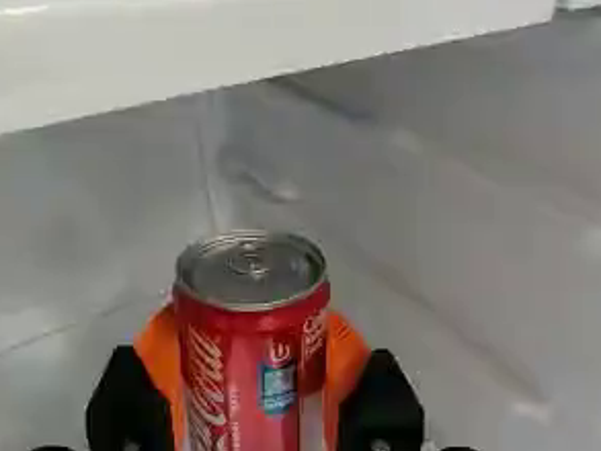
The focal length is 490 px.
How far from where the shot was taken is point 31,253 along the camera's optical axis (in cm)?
35.8

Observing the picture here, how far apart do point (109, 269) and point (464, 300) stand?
285mm

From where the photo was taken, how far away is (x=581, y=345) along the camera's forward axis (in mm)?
190

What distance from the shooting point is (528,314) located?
205 millimetres

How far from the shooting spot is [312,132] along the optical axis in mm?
283

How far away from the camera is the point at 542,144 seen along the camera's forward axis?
0.178 meters

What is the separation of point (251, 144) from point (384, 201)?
0.423 feet

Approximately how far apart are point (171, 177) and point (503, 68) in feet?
0.911

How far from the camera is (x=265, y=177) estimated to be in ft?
1.117

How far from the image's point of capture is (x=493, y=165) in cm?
19.6

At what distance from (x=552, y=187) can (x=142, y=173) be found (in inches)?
11.63

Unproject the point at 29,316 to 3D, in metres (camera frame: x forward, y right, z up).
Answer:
(0.370, -0.215, -0.073)

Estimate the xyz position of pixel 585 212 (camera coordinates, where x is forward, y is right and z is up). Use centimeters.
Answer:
(17.4, 9.6, 0.4)

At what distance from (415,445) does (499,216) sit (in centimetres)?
10.3

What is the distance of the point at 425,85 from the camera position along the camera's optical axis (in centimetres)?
21.2

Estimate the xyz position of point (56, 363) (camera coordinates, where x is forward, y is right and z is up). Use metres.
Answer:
(0.390, -0.204, -0.116)

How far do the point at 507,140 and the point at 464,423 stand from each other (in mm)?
148

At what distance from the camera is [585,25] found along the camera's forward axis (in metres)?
0.157
